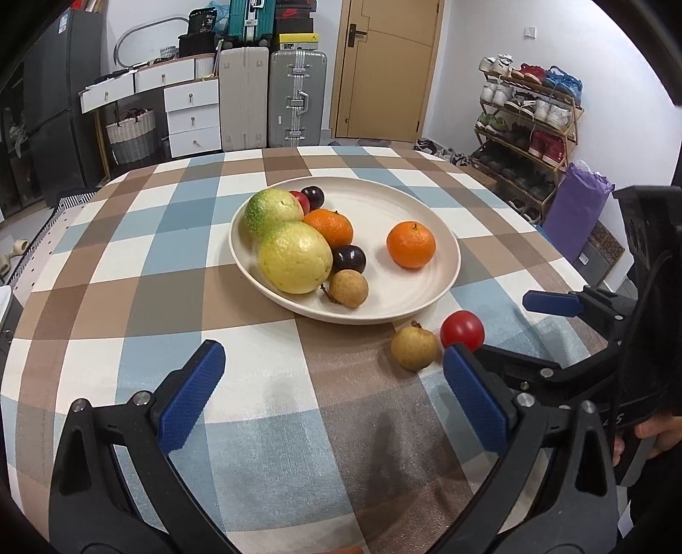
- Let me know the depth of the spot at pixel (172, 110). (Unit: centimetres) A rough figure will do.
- It's roughly 135 cm from the lens.
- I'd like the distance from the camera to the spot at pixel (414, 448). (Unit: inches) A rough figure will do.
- 5 in or so.
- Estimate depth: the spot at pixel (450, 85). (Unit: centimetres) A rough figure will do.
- The camera is 196 cm from the spot at pixel (450, 85).
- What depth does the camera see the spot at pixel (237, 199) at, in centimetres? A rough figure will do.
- 34 cm.
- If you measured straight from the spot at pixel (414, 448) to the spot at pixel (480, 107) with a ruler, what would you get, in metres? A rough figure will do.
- approx 2.53 m
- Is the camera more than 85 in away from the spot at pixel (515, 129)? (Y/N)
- N
